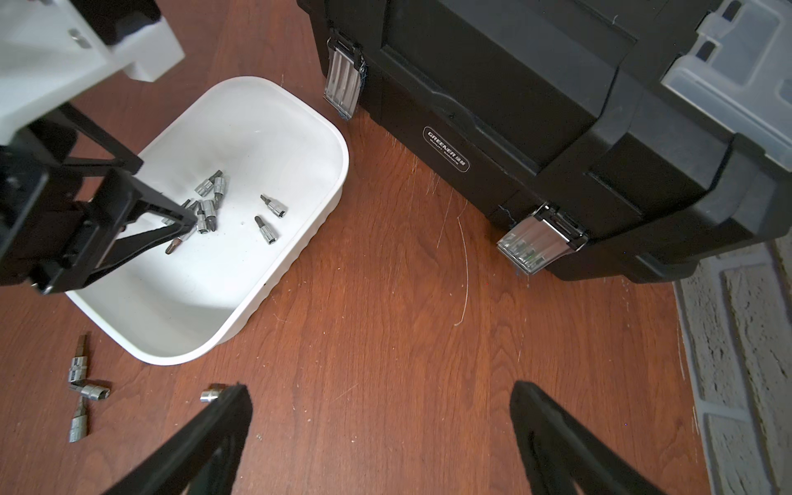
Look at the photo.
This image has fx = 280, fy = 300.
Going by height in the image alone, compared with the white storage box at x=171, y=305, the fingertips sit lower.
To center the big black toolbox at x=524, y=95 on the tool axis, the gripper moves 9.3 centimeters to the right and 8.8 centimeters up.
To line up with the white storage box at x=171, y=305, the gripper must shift left.
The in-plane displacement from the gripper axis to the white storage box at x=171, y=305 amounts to 21.3 centimeters to the left and 8.7 centimeters down.
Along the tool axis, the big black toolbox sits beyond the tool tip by 14.7 centimeters.
